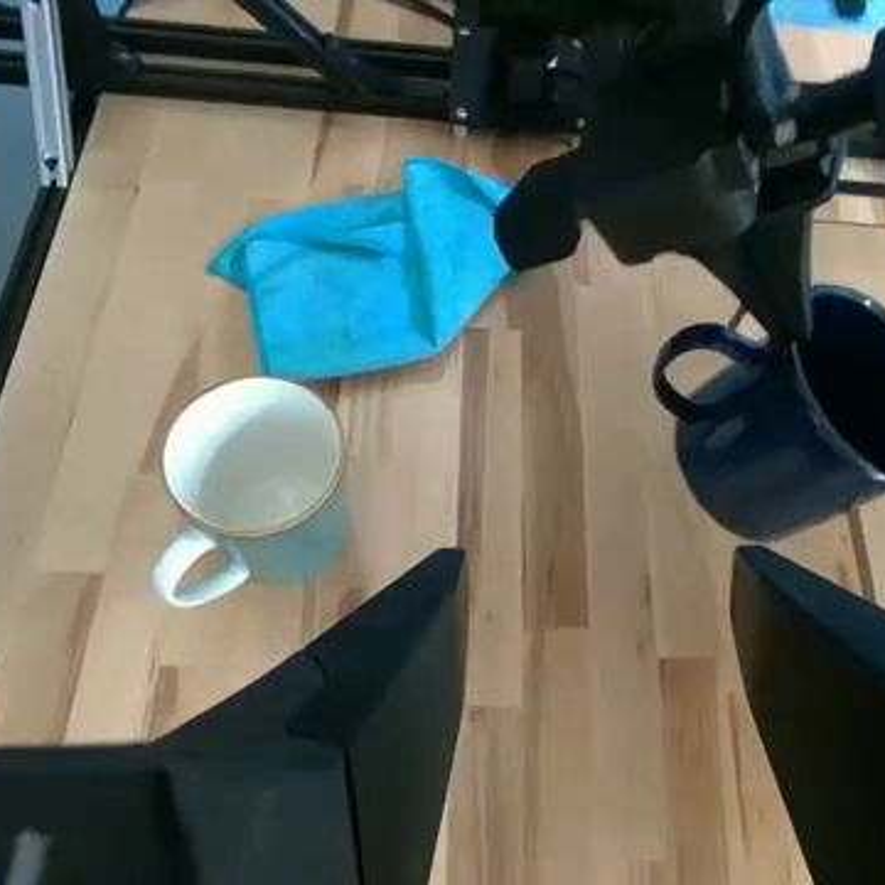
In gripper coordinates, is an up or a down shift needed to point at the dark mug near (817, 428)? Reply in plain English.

It's down.

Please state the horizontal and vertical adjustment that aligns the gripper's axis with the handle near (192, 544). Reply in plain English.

Shift 19 centimeters left and 14 centimeters down.

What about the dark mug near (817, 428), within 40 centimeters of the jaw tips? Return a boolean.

true

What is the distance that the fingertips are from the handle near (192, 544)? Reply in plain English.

Estimated at 36 centimeters.

